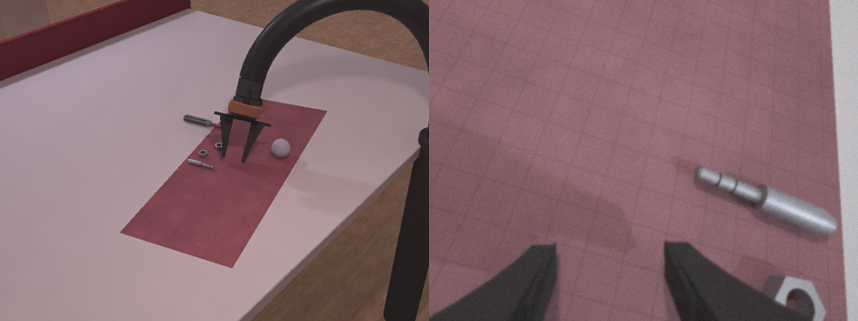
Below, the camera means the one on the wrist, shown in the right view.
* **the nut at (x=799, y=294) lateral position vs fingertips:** right 8 cm
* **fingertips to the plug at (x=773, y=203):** 7 cm
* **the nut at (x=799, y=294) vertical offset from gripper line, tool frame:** down 2 cm
